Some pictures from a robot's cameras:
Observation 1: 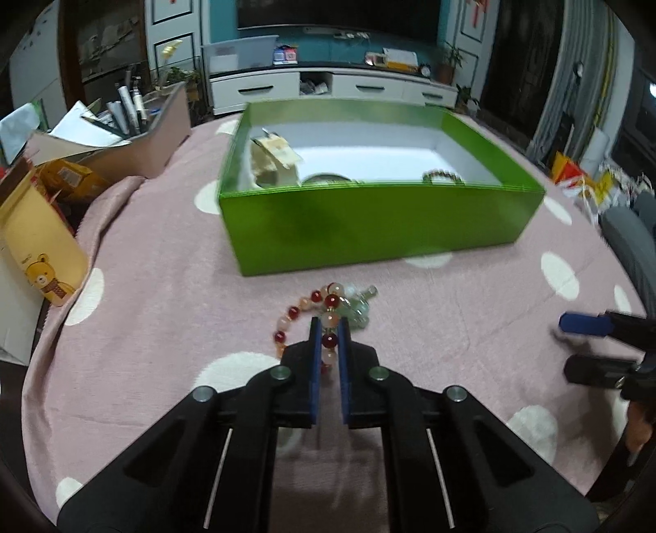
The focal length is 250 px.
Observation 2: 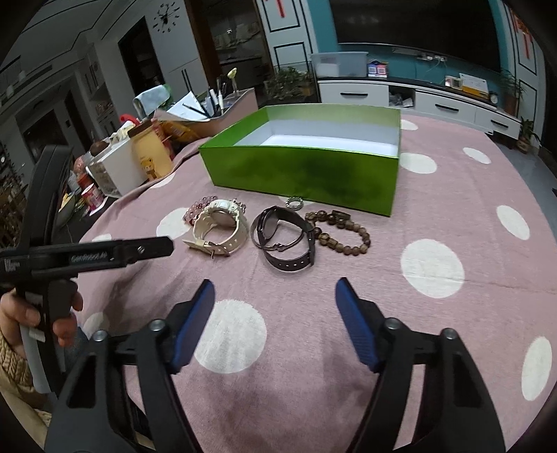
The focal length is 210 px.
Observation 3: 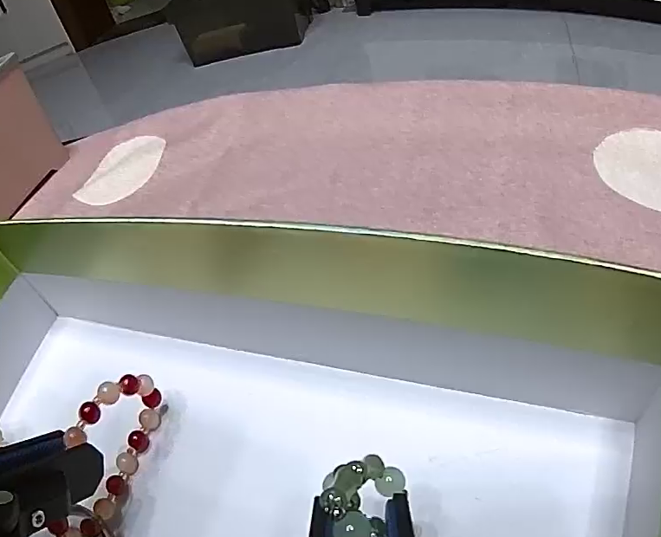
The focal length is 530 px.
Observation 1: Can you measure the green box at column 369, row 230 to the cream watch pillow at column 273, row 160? ~9.6 cm
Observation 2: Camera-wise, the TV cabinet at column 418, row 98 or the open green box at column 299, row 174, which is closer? The open green box is in front.
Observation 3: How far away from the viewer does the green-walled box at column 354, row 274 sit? Approximately 14.7 cm.
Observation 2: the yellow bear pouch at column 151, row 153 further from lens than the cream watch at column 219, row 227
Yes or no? Yes
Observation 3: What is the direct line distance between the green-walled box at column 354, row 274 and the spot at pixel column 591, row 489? Around 10.0 cm.
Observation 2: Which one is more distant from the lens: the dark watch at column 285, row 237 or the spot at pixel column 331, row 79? I'd go with the spot at pixel column 331, row 79.
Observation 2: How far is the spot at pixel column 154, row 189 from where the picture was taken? That's 39.8 cm.
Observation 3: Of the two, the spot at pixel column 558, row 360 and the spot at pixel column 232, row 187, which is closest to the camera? The spot at pixel column 558, row 360, it seems.
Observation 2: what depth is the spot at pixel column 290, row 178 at I'd estimate 25.2 cm.
